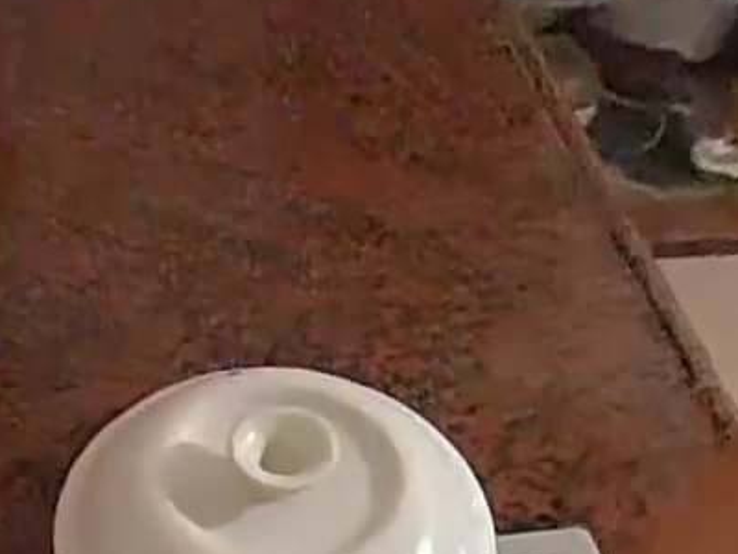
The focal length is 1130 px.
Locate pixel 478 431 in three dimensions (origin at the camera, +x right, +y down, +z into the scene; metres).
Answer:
(0.053, 0.075, 0.547)

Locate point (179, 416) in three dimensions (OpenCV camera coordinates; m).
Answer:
(-0.081, 0.059, 0.475)

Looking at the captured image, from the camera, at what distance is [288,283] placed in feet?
1.984

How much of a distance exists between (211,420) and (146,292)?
6.34 inches

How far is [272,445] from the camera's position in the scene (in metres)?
0.450

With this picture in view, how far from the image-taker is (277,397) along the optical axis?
477 mm

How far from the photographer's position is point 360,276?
0.608 meters

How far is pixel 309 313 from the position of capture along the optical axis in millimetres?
609

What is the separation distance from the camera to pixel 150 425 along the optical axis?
0.474m

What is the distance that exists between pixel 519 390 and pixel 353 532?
0.530ft

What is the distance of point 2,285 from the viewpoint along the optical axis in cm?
58.6

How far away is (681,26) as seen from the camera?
4.811 ft

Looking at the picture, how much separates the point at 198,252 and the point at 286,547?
0.206 m

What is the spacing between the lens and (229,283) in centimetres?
60.4

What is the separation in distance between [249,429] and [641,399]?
0.220 m

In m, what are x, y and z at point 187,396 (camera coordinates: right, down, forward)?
(-0.080, 0.052, 0.490)
